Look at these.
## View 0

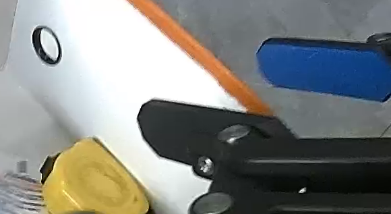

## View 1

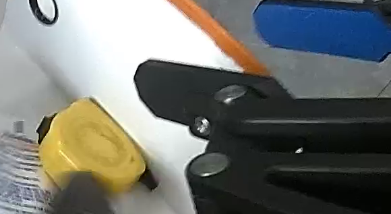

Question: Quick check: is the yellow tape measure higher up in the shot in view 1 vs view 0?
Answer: Yes

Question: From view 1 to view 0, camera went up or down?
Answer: Up

